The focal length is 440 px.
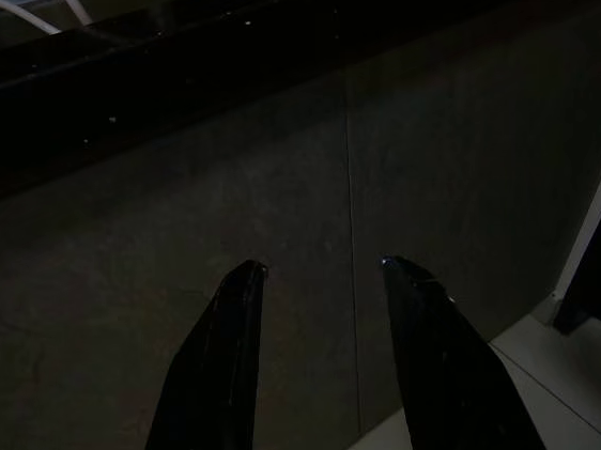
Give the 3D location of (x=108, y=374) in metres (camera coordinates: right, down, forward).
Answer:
(-0.156, 0.121, 0.348)

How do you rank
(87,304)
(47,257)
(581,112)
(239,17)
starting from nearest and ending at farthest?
(239,17)
(47,257)
(87,304)
(581,112)

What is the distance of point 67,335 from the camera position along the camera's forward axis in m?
0.31

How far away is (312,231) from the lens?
0.40m

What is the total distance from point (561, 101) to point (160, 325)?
0.52 m

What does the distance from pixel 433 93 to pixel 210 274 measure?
254 mm

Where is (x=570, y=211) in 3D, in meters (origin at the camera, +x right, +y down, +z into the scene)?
(0.462, -0.024, 0.743)

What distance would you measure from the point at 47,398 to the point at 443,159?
417 mm

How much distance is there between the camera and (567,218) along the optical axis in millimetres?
755

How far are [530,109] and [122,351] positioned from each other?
49.4 centimetres

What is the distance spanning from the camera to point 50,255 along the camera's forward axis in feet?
0.88

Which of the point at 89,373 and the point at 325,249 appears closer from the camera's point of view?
the point at 89,373

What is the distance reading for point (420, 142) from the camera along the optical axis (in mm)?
417

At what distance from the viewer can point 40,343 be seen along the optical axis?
0.30 meters

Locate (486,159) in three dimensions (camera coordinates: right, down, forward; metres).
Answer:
(0.214, -0.076, 0.500)

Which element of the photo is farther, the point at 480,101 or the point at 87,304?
the point at 480,101

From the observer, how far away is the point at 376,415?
73.3 centimetres

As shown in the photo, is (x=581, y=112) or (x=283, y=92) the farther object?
(x=581, y=112)

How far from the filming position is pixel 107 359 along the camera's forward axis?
0.34 metres

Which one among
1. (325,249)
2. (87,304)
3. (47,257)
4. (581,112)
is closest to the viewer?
(47,257)

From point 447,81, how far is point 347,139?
0.12 meters

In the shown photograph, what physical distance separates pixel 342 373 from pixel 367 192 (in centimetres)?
28.2

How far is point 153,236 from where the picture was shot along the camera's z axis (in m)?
0.30
